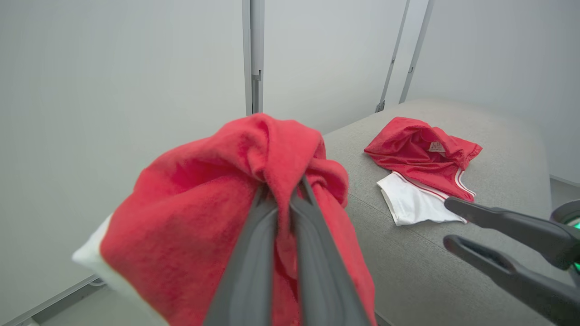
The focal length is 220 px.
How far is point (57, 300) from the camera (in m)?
0.48
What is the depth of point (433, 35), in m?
1.18
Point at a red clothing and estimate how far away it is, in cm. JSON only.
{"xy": [411, 148], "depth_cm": 44.3}
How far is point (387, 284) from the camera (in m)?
0.40
